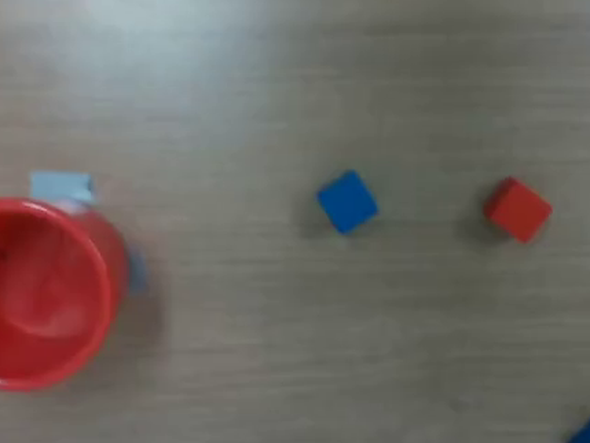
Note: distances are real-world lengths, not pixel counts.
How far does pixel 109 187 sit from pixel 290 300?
121mm

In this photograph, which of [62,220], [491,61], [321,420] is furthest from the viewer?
[321,420]

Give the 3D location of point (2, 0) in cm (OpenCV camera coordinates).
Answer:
(-15.9, -12.0, 46.8)

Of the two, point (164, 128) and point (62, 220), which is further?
point (164, 128)

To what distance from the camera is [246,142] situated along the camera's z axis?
475mm

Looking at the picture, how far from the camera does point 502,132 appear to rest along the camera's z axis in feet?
1.548

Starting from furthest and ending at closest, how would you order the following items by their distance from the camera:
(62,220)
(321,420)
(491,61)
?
(321,420) → (491,61) → (62,220)

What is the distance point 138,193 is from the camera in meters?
0.480

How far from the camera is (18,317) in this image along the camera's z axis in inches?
19.04

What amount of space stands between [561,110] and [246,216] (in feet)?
0.618

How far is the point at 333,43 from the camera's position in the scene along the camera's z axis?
467 mm

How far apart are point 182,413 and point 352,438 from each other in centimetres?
10.1

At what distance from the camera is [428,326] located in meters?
0.488

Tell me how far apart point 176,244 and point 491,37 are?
8.36 inches

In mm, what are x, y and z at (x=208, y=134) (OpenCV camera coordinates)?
(-49, -49, 475)

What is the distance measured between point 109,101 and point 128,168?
3.9cm

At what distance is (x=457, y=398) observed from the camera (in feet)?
1.619

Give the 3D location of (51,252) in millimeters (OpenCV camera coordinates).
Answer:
(-136, 17, 479)

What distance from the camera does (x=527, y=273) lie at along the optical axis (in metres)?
0.482

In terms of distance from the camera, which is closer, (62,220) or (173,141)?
(62,220)

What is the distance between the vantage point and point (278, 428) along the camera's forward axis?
1.632 ft

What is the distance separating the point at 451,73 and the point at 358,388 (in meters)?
0.190

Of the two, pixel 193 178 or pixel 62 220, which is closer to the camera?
pixel 62 220
